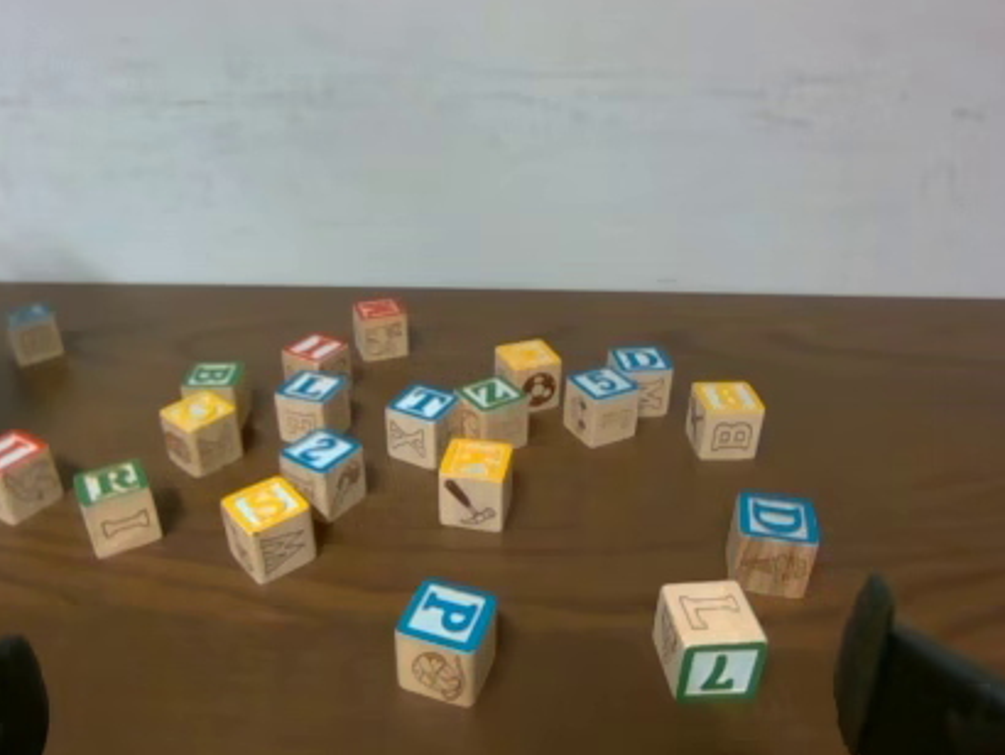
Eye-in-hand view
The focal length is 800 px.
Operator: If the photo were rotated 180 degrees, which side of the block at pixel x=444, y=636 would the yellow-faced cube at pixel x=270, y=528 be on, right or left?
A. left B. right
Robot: B
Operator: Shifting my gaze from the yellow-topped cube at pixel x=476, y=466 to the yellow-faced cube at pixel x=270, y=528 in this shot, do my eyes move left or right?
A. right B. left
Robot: B
